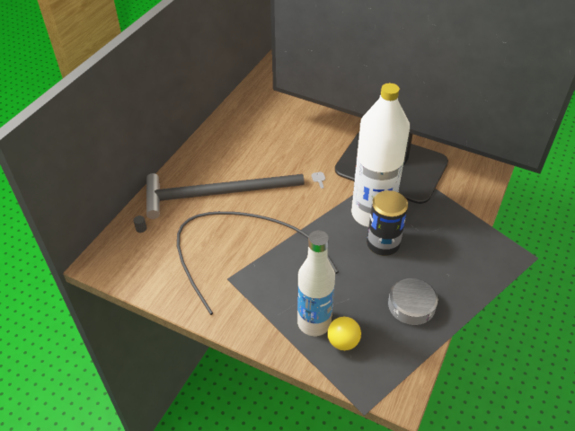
(1) Range to the can near column 386, row 223?
Solution: 1.14 metres.
(2) Answer this for the image: the surface at column 419, row 186 closer to the camera than the bottle near column 315, row 287?
Solution: No.
(3) Which of these is closer to the viewer: the surface at column 180, row 51 or the surface at column 545, row 167?
Solution: The surface at column 180, row 51.
(4) Less than 0.97 metres from the camera: is that where the surface at column 129, row 139 is?
Solution: No.
